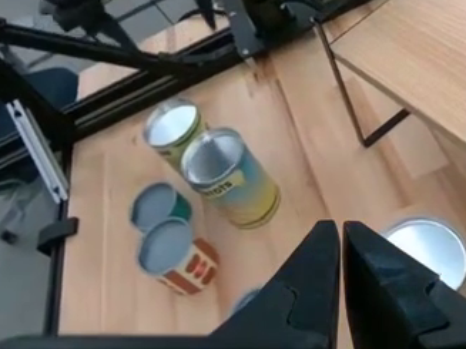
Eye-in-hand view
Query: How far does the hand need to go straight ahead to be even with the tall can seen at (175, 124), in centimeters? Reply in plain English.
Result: The approach depth from the fingertips to the tall can seen at (175, 124) is about 38.3 centimeters.
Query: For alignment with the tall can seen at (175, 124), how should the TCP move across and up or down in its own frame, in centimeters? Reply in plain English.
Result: To center the tall can seen at (175, 124) on the tool axis, the gripper moves 14.3 centimeters to the left and 8.6 centimeters down.
